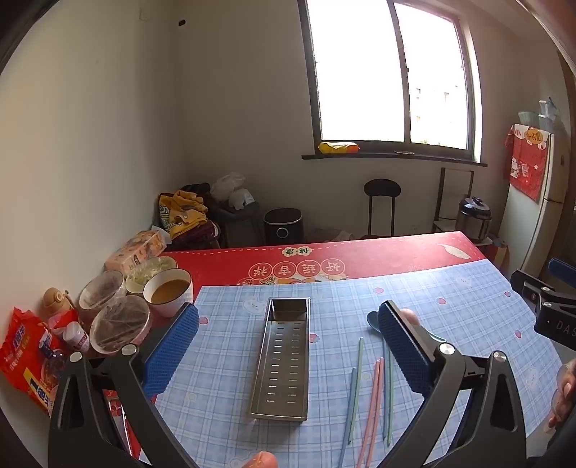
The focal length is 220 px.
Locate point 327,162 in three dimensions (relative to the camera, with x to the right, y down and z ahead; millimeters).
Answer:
(255, -475, 1304)

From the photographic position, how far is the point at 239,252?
0.766 m

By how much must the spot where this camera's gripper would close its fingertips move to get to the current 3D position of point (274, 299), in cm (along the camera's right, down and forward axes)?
(-2.7, 10.5, 37.0)

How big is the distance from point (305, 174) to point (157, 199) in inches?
34.73

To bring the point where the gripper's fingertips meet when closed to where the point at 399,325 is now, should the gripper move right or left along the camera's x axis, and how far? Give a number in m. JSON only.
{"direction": "right", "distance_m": 0.050}

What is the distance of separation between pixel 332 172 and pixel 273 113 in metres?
0.518

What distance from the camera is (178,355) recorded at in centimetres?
8.4

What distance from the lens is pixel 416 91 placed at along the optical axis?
1139 mm

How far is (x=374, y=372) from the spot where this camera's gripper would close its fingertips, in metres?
0.346

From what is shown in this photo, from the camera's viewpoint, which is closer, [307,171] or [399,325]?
[399,325]

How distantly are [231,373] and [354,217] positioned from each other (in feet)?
4.250

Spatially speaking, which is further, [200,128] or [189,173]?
[189,173]

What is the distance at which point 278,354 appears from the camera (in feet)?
1.345

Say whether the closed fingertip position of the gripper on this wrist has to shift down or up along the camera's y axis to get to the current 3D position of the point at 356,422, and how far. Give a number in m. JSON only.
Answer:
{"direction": "down", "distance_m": 0.268}

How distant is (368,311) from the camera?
0.480 m

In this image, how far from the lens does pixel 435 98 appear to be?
114.3 centimetres

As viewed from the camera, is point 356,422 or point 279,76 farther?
point 279,76

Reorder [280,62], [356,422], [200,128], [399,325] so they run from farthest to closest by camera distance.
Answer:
1. [200,128]
2. [280,62]
3. [356,422]
4. [399,325]

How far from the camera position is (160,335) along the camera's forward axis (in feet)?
0.257

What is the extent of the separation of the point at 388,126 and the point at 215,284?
1472 mm

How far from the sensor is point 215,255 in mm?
765

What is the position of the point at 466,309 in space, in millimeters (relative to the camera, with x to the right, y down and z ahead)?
(462, 181, 409)

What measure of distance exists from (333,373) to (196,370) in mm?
276

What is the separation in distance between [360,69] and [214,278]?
1.522 m

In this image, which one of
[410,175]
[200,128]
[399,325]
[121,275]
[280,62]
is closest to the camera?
[399,325]

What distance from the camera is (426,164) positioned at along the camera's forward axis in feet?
4.140

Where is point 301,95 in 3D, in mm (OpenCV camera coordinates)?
(91, -861, 1126)
